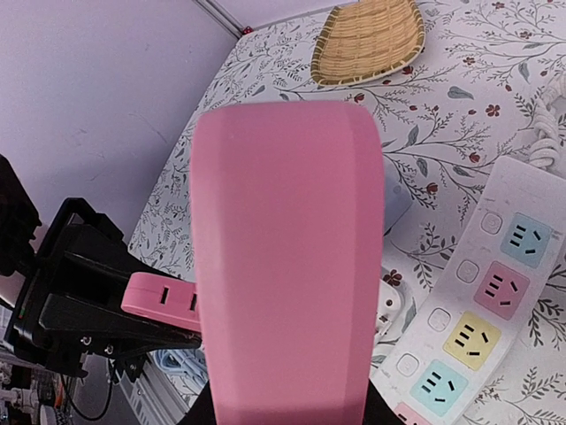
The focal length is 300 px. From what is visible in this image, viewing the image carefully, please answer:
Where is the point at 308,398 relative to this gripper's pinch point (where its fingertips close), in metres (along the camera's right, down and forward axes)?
(0.003, -0.019, -0.047)

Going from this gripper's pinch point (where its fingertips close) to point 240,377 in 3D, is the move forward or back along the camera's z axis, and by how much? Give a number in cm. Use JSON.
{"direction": "back", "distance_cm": 4.8}

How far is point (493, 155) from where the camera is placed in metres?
0.234

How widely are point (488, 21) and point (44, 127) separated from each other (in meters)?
0.802

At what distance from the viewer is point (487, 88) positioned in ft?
0.839

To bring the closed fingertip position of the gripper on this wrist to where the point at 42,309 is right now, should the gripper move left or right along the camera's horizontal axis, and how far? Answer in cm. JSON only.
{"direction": "left", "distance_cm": 11.9}

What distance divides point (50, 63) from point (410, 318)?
75.3cm

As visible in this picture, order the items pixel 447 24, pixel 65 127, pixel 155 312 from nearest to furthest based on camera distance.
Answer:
pixel 155 312 < pixel 447 24 < pixel 65 127

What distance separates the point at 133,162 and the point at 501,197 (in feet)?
2.331

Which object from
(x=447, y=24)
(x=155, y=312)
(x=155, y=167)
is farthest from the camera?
(x=155, y=167)

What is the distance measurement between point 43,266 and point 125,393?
0.478 m

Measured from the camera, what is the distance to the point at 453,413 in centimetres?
15.7

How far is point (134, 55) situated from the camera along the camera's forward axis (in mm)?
578

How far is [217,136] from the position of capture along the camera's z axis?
44 millimetres

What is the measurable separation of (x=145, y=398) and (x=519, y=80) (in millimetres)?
684

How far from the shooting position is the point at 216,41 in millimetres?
712

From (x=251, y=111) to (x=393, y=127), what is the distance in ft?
1.013

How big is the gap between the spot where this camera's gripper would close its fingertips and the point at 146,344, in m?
0.091

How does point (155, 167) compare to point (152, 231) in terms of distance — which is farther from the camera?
point (155, 167)

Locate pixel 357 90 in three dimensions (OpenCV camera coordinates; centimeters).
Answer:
(9.7, -15.8, 37.0)

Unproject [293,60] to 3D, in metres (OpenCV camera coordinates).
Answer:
(0.015, -0.266, 0.492)

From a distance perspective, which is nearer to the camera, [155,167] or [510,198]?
[510,198]

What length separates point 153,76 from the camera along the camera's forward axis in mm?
628

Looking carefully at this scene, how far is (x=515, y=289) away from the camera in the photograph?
165mm

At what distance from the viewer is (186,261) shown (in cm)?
45.9

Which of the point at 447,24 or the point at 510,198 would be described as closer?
the point at 510,198

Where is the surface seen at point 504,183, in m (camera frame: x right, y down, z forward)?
(0.175, -0.021, 0.195)
